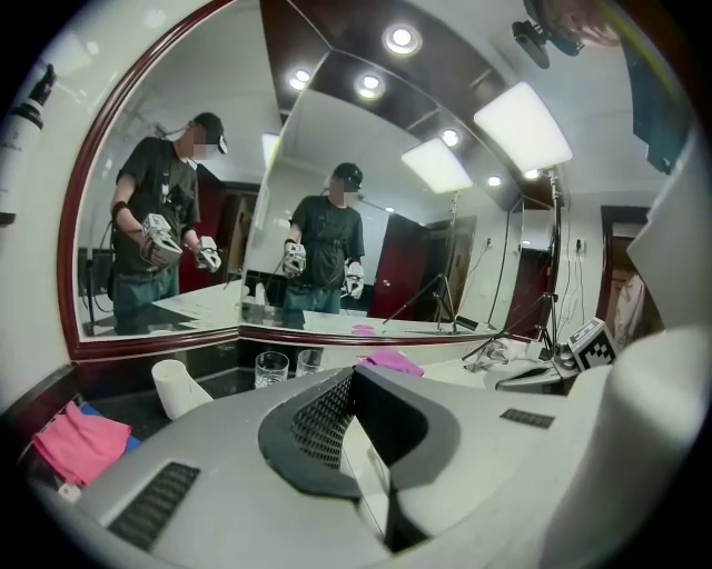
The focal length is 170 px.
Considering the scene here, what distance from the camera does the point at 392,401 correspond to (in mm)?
67

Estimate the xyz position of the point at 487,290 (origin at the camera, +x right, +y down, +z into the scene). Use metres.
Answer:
(1.245, 0.090, 1.301)

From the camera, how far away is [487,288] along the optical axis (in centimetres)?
130.4

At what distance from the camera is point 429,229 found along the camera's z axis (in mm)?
2241

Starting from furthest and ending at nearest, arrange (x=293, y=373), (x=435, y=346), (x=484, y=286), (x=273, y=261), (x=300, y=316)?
(x=273, y=261) > (x=484, y=286) > (x=300, y=316) > (x=435, y=346) > (x=293, y=373)

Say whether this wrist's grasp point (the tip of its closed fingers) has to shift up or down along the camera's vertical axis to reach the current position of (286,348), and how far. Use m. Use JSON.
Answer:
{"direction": "down", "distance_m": 0.133}

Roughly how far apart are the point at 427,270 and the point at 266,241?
2079 millimetres

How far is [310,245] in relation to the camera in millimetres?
1010

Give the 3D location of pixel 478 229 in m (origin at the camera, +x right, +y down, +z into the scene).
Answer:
(1.315, -0.538, 1.468)

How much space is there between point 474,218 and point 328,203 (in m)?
1.574

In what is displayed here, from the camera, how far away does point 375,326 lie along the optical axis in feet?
3.469

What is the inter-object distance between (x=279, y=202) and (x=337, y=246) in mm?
1073

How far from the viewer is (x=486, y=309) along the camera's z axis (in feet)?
4.192

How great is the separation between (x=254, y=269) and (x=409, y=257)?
1.875 m

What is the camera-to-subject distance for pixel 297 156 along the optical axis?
152.2cm

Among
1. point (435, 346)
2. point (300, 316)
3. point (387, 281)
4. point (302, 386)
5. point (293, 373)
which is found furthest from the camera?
point (387, 281)

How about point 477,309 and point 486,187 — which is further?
point 477,309

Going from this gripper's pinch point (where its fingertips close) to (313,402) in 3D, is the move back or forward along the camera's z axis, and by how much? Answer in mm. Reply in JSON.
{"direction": "back", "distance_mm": 48}

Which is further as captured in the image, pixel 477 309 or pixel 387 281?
pixel 387 281

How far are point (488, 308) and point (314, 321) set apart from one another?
1484 millimetres

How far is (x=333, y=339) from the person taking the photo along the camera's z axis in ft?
1.544

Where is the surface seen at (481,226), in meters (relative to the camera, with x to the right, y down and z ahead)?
(1.330, -0.570, 1.445)

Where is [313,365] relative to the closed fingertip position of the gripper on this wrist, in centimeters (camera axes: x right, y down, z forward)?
(-11.5, 17.4, 30.7)

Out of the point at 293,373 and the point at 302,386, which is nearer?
the point at 302,386

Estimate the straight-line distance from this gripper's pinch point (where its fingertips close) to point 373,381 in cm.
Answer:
2.9

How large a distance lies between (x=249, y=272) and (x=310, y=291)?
988 mm

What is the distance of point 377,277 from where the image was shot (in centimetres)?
198.2
